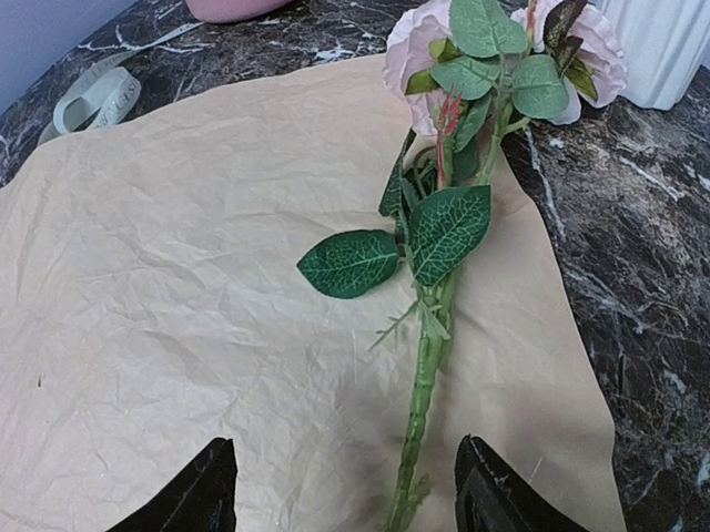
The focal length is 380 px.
**From the camera, how far is the point at <540, 110> (millimetres)? Return JSON.**
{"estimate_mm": 146}

**Distance of the point at <662, 201> from the lens (millimetres)? Return JSON.**
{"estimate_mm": 155}

**what is distance of the point at <606, 77> to the camera
Measure in millimetres. Return JSON.**
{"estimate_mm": 155}

**Looking at this photo, what's the depth of the point at <486, 489> (millimetres)? Return JSON.**
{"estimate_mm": 71}

**Which is nearer in depth, the point at <642, 251> or the point at <308, 30>? Return JSON.**
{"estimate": "point at <642, 251>"}

**Could you check if the point at <273, 50> is closer to the camera than 100 millimetres? Return JSON.**
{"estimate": false}

